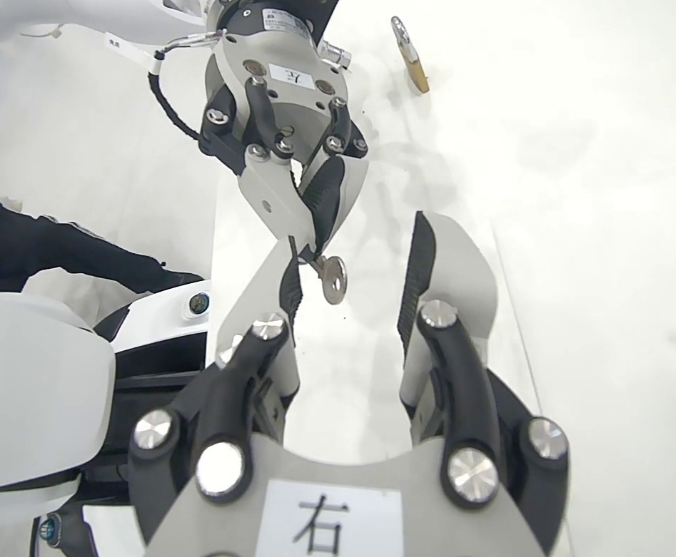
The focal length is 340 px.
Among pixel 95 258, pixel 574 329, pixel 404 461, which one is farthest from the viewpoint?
pixel 95 258

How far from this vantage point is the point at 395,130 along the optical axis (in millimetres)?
298

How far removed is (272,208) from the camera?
0.14 meters

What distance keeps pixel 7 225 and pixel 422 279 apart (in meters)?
1.22

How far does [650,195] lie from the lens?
7.84 inches

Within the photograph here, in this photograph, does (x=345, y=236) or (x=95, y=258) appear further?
(x=95, y=258)

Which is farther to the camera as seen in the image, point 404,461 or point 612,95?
point 612,95

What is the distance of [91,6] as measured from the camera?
8.06 inches

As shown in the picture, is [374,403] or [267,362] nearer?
[267,362]

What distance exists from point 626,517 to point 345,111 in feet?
0.80

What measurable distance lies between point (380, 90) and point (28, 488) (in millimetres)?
546

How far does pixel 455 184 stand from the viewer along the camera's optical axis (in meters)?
0.26

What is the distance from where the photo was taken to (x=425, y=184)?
26.9cm

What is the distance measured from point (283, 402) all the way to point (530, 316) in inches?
7.13

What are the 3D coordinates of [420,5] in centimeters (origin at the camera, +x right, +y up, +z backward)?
(8.9, 29.1, -32.9)

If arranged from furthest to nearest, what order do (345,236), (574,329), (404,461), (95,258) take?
(95,258) → (345,236) → (574,329) → (404,461)

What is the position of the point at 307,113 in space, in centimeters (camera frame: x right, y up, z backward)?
(-1.5, 8.1, -16.0)

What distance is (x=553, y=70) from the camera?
247 millimetres

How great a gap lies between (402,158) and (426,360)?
242 millimetres

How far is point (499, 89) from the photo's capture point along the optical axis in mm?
263

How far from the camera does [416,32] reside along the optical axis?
32.1cm

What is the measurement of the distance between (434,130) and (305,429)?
258 millimetres

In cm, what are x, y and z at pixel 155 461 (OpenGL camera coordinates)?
(-3.4, -3.4, -6.5)
